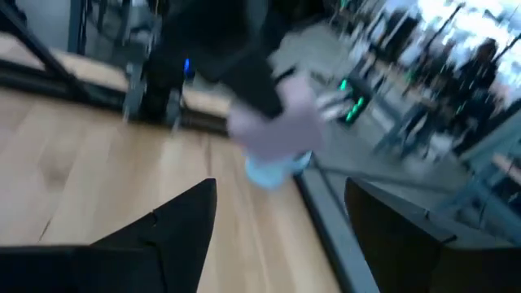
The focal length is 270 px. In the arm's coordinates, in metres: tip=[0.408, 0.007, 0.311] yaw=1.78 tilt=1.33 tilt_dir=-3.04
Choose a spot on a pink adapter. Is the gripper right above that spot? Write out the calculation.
Pink adapter: pixel (277, 125)
Spot straight below the gripper: below the image
Offset right in the image ≈ -0.008 m
Offset up in the image ≈ 0.031 m
Image right, in the arm's axes = (cos(yaw), sin(yaw)) = (cos(1.78), sin(1.78)) = (-0.208, 0.978)
Image up, in the arm's axes = (-sin(yaw), cos(yaw)) = (-0.978, -0.208)
Move = offset right × image right + offset up × image up = -0.008 × (-0.208, 0.978) + 0.031 × (-0.978, -0.208) = (-0.029, -0.014) m
New position = tip + move = (0.408, 0.007) + (-0.029, -0.014) = (0.379, -0.007) m
Distance to move = √((-0.029)² + (-0.014)²) = 0.032 m
Lined up (within 0.02 m)? 0.032 ≥ 0.02, so no
